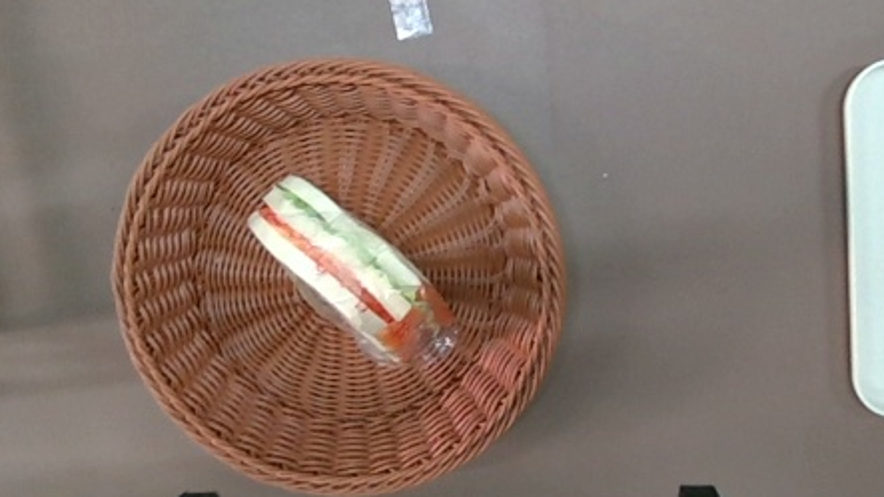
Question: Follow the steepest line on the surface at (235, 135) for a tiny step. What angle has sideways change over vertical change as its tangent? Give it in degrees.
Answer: ~28°

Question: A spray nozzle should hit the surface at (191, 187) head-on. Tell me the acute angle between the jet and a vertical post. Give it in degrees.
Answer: ~61°

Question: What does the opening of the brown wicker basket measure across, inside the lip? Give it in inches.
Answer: ~10.8 inches

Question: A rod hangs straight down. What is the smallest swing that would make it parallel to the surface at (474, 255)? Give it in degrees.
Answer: ~87°

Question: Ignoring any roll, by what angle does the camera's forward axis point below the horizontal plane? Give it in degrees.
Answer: ~80°

